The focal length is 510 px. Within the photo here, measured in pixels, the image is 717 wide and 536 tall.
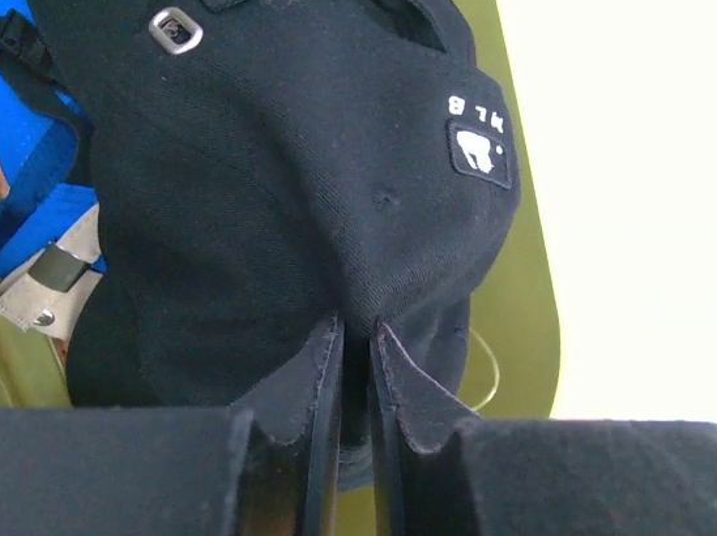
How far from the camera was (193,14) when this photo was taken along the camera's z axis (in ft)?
0.478

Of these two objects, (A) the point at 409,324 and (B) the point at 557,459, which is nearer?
(B) the point at 557,459

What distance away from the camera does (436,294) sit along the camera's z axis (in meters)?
0.147

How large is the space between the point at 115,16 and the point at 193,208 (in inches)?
4.55

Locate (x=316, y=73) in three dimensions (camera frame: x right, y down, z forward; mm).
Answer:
(-12, -55, 145)

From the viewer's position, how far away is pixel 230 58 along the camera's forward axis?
142 mm

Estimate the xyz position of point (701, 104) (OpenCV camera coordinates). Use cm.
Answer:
(24.4, -11.6, 35.8)

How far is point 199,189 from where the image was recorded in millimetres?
150

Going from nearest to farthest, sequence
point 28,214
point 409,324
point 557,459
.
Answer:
point 557,459 < point 409,324 < point 28,214

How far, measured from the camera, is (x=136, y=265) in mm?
168

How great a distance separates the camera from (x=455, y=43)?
17.7 centimetres

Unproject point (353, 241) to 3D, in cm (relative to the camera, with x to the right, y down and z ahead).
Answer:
(-0.1, -0.7, 13.0)

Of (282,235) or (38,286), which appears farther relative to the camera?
(38,286)

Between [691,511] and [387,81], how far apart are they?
143 mm

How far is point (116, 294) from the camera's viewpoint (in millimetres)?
224

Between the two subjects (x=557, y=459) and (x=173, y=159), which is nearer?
(x=557, y=459)

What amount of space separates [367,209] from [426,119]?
39 millimetres

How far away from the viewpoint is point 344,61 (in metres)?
0.150

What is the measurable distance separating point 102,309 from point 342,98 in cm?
15.4

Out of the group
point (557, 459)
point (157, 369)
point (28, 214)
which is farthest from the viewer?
point (28, 214)

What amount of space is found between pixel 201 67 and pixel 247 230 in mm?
47

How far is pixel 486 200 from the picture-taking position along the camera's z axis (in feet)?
0.505

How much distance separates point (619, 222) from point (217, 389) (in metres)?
0.441
